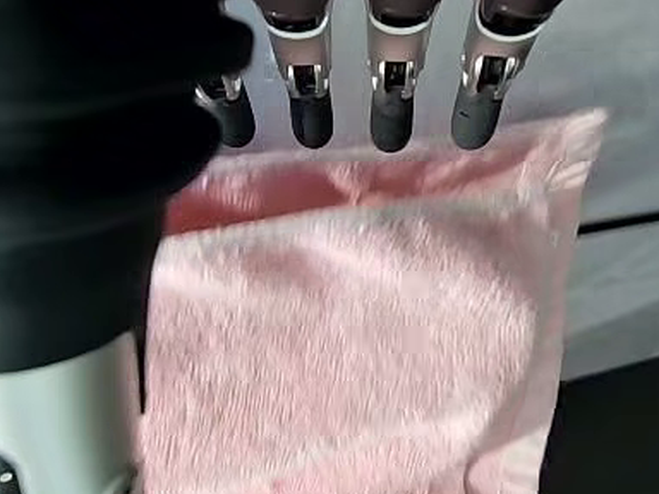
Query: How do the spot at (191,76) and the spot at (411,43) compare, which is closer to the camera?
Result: the spot at (191,76)
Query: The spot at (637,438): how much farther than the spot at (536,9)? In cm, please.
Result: about 31.1 cm
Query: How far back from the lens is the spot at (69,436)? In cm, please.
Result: about 7.0 cm
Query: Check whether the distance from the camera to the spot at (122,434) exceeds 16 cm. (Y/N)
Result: N
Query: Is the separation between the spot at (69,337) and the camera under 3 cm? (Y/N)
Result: N
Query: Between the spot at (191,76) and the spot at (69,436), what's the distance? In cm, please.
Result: about 4.8 cm
